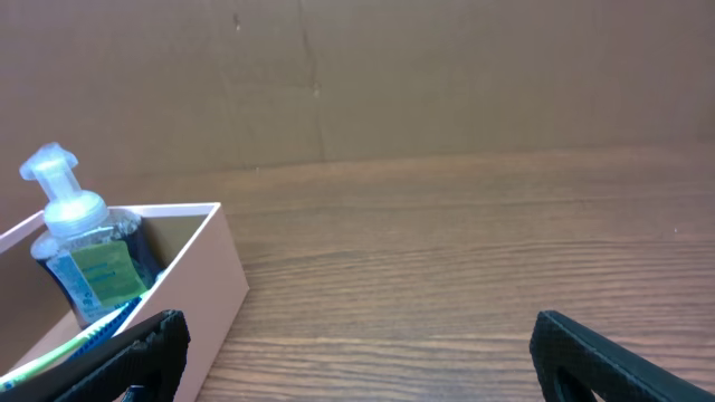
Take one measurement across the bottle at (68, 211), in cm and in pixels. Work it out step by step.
True size ~ 14.1 cm
Edge pixels: (31, 157), (129, 299)
Size in the image = sqrt((129 - 31)**2 + (299 - 157)**2) = 173 px
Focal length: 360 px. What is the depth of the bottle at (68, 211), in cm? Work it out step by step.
Distance from the camera = focal length * true size / size in the image = 360 * 14.1 / 173 = 29.3 cm
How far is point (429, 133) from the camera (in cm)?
59.5
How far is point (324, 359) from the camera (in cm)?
29.3
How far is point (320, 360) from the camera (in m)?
0.292
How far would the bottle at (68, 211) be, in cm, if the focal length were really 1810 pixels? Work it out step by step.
Distance from the camera = focal length * true size / size in the image = 1810 * 14.1 / 173 = 147.5 cm
